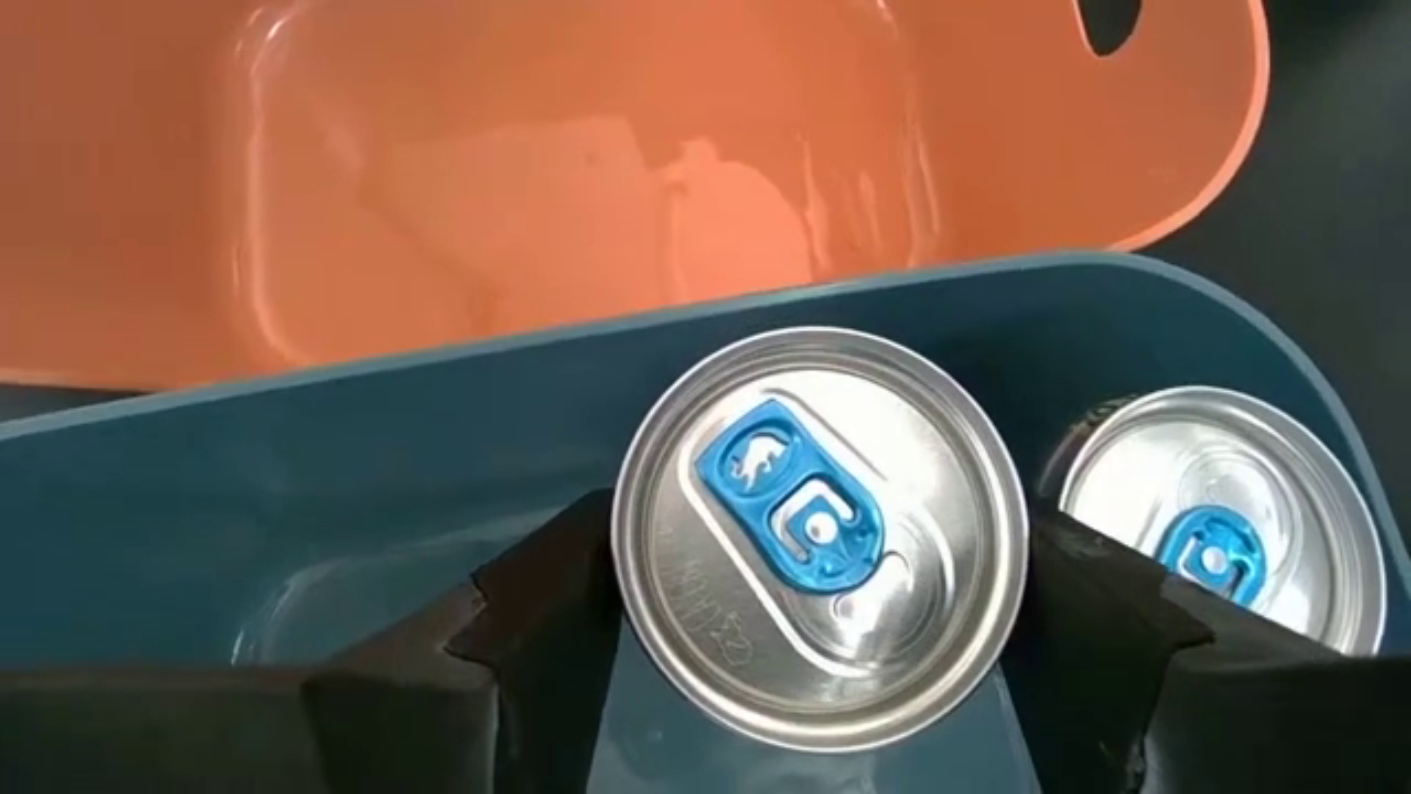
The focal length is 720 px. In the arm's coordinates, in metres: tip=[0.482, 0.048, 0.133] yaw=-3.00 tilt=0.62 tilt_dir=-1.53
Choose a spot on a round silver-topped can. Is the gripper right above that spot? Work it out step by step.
Round silver-topped can: pixel (821, 530)
Going straight down, the gripper lands at: (784, 519)
Error right in the picture ≈ 0.002 m
Error up in the picture ≈ -0.003 m
Picture right, in the arm's axes = (cos(yaw), sin(yaw)) = (cos(-3.00), sin(-3.00)) = (-0.990, -0.141)
Picture up, in the arm's axes = (-sin(yaw), cos(yaw)) = (0.141, -0.990)
Move = error right × picture right + error up × picture up = 0.002 × (-0.990, -0.141) + (-0.003) × (0.141, -0.990) = (-0.002, 0.003) m
New position = tip + move = (0.482, 0.048) + (-0.002, 0.003) = (0.480, 0.051) m
Length of the move = √((-0.002)² + 0.003²) = 0.004 m
Lined up (within 0.02 m)? 0.004 < 0.02, so yes
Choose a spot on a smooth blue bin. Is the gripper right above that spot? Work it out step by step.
Smooth blue bin: pixel (263, 497)
Going straight down, the gripper lands at: (784, 519)
Error right in the picture ≈ -0.111 m
Error up in the picture ≈ 0.009 m
Picture right, in the arm's axes = (cos(yaw), sin(yaw)) = (cos(-3.00), sin(-3.00)) = (-0.990, -0.141)
Picture up, in the arm's axes = (-sin(yaw), cos(yaw)) = (0.141, -0.990)
Move = error right × picture right + error up × picture up = -0.111 × (-0.990, -0.141) + 0.009 × (0.141, -0.990) = (0.111, 0.007) m
New position = tip + move = (0.482, 0.048) + (0.111, 0.007) = (0.593, 0.055) m
Length of the move = √(0.111² + 0.007²) = 0.111 m
Lined up (within 0.02 m)? 0.111 ≥ 0.02, so no
